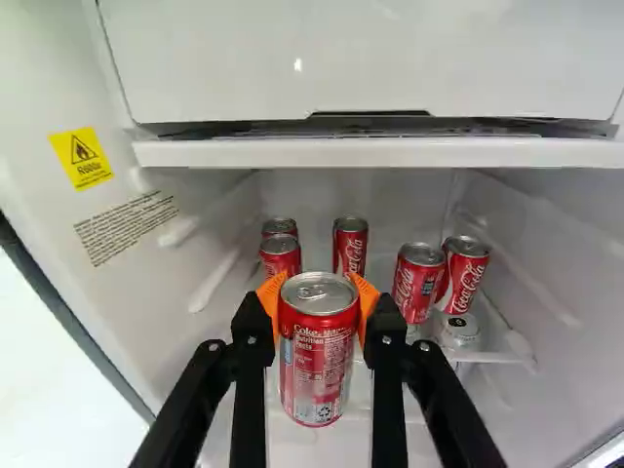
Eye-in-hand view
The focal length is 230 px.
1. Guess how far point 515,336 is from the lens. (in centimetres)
29 centimetres
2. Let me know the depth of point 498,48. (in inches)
5 inches
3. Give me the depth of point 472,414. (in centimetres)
9 centimetres
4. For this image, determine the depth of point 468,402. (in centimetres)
10 centimetres
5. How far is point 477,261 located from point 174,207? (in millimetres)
343 millimetres
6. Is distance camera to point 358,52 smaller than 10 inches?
yep
